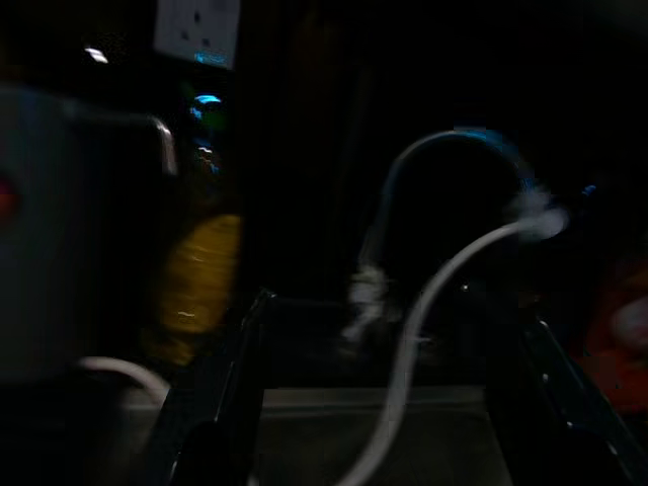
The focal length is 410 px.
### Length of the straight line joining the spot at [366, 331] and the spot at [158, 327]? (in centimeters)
21.9 centimeters.

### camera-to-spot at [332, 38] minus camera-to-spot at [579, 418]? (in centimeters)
40.3 centimeters.

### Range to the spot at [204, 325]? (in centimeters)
42.7 centimeters.

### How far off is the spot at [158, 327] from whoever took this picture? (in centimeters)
41.8 centimeters.

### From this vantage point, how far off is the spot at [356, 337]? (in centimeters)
44.8 centimeters.

